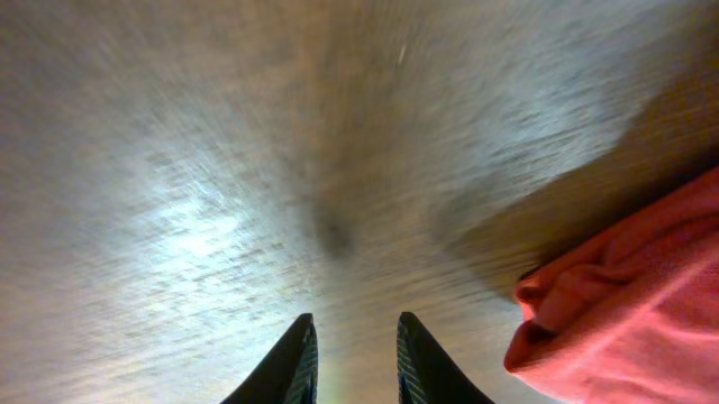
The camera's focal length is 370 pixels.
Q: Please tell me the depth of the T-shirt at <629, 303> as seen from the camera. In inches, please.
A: Maybe 3.6 inches.
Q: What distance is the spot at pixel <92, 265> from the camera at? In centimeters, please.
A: About 9.4 centimeters from the camera.
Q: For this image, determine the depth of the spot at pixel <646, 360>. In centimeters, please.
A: Its depth is about 11.1 centimeters.
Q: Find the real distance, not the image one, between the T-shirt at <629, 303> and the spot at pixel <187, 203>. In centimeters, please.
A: 11.1 centimeters
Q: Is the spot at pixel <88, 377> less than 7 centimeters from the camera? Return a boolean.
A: false
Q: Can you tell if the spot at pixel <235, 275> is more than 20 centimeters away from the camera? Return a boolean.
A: false
